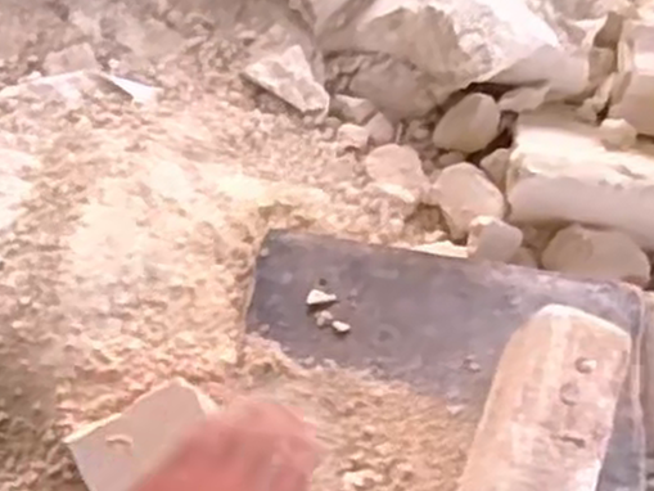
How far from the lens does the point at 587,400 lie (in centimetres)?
54.1

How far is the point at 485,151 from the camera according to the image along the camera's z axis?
79.6cm

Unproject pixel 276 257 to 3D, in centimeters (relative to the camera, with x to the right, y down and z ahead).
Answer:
(-3.3, 0.8, 67.4)

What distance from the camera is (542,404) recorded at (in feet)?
1.773

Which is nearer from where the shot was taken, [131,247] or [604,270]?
[131,247]

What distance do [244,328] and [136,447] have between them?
4.51 inches

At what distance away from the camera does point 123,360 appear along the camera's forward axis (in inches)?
24.37

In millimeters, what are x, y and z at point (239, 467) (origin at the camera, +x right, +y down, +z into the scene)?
(-45, 113, 534)

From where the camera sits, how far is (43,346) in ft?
1.986

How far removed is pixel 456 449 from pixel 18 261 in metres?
0.287

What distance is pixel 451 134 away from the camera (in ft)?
2.628

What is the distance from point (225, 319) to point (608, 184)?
0.881 ft

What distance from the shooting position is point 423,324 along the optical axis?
2.210 feet

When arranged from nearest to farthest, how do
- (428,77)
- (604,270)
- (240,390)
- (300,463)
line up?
1. (300,463)
2. (240,390)
3. (604,270)
4. (428,77)

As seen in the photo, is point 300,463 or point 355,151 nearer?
point 300,463

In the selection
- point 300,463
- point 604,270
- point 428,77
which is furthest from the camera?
point 428,77

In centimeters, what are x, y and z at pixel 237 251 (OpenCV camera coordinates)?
(-6.0, 0.4, 68.9)

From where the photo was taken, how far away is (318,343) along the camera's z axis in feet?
2.157

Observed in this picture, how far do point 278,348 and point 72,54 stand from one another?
313 millimetres

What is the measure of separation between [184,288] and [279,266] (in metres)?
0.065

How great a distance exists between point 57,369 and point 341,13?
375mm

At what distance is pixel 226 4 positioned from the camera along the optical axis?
858mm

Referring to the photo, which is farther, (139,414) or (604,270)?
(604,270)
